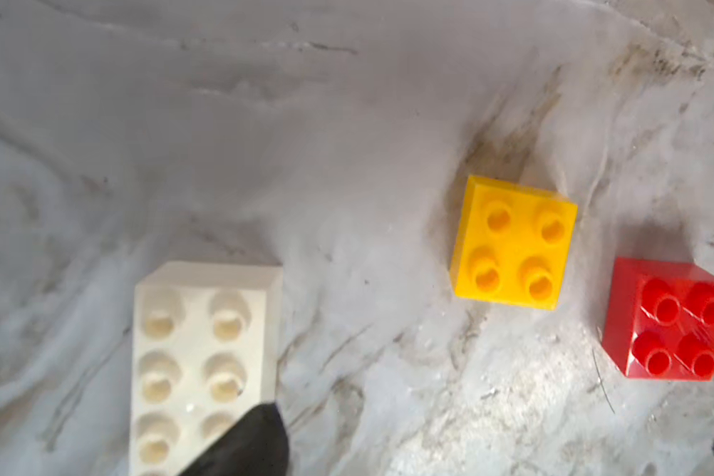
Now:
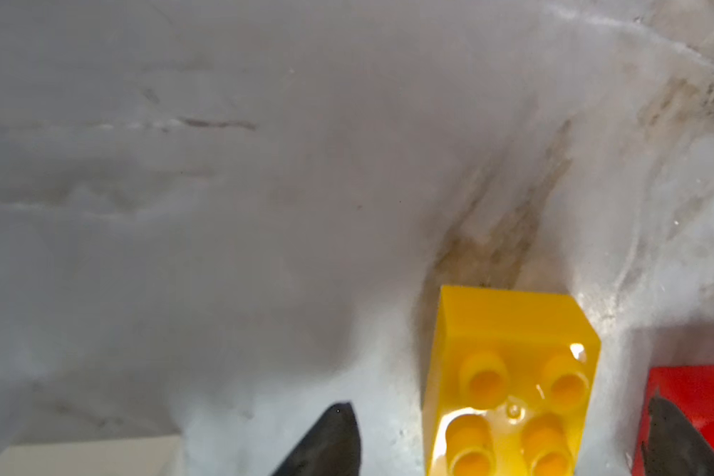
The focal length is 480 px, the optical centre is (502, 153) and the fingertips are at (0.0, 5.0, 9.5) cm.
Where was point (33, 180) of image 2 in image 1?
[215, 75]
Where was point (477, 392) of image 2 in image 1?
[491, 230]
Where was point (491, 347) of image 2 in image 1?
[502, 198]
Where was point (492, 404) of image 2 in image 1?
[502, 236]
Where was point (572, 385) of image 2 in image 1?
[557, 230]
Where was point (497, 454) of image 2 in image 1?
[503, 276]
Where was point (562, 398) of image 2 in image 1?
[550, 240]
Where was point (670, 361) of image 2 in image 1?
[630, 254]
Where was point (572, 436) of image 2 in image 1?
[556, 275]
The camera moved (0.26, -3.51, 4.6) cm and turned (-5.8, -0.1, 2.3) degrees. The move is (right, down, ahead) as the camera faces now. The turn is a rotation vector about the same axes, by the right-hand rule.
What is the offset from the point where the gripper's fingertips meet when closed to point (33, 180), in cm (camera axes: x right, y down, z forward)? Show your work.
Same point in image 1: (215, 75)
Lens distortion: small
Without the rotation = (215, 75) rotated by (5.8, 0.1, -2.3) degrees = (206, 36)
Shift in x = 206 − 33 = 173 px
Pixels from centre = 206 − 502 = -296 px
Depth = (focal length × move right − pixels from centre × move ahead) ÷ shift = (480 × 0.26 − (-296) × 4.6) ÷ 173 = (124.8 − (-1361.6)) ÷ 173 = 1486.4 ÷ 173 = 8.6 cm
Right of the camera = (x − centre x) × depth ÷ focal length = (33 − 502) × 8.6 ÷ 480 = -8.4 cm
Down from the camera = (y − centre y) × depth ÷ focal length = (180 − 153) × 8.6 ÷ 480 = 0.5 cm
From the fingertips = (right, down, depth) − fingertips = (-8.4, 0.5, 8.6) − (0.0, 5.0, 9.5) = (-8.4, -4.5, -0.9) cm
If I closed now, would that point be between the fingertips? no
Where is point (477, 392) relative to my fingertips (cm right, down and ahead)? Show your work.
Same point in image 1: (491, 230)
Lens distortion: small
Without the rotation = (491, 230) rotated by (5.8, 0.1, -2.3) degrees = (494, 181)
Shift in y = 181 − 392 = -211 px
Pixels from centre = 181 − 153 = 28 px
Depth = (focal length × move down − pixels from centre × move ahead) ÷ shift = (480 × (-3.51) − 28 × 4.6) ÷ (-211) = (-1684.8 − 128.8) ÷ (-211) = -1813.6 ÷ (-211) = 8.6 cm
Right of the camera ≈ -0.5 cm
Down from the camera ≈ 4.0 cm
From the fingertips = (right, down, depth) − fingertips = (-0.5, 4.0, 8.6) − (0.0, 5.0, 9.5) = (-0.5, -1.0, -0.9) cm
If I closed now, would that point be between the fingertips? maybe
